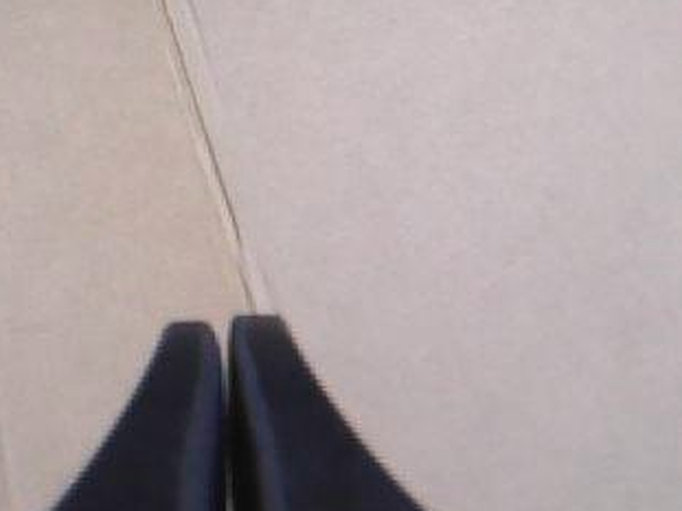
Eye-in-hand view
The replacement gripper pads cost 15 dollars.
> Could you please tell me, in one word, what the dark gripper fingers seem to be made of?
Plastic
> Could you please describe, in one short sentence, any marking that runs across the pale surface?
A thin, dark slanted line or seam with lighter edges runs down from the top of the pale surface.
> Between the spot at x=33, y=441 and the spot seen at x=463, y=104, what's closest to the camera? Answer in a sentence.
The spot at x=33, y=441 is the nearer one.
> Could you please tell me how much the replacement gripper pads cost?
15 dollars
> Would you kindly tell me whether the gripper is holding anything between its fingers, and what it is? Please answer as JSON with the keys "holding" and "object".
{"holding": false, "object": null}
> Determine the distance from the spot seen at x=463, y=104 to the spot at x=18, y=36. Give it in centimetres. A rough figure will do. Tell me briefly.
Around 14 cm, point to point.
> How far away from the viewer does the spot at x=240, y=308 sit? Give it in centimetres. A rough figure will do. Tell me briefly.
Somewhere near 31 cm.
